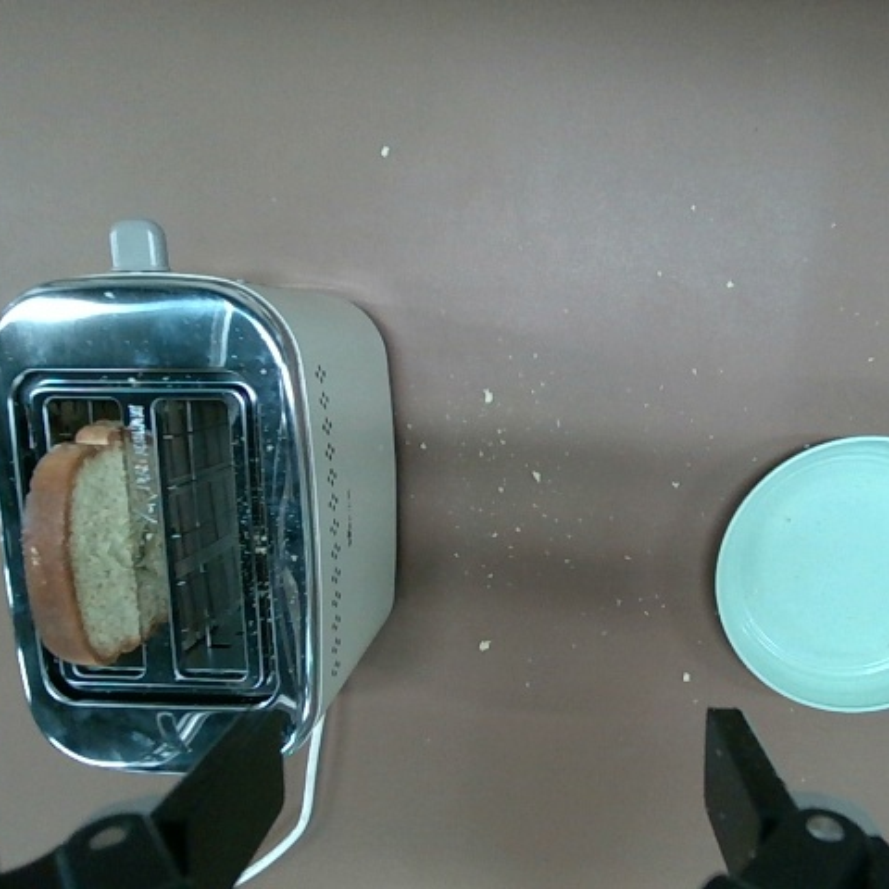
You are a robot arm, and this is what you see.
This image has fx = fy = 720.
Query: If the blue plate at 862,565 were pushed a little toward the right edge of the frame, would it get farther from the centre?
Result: yes
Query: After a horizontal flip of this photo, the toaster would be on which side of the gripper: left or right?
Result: right
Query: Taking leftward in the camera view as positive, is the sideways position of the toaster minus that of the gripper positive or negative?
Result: positive
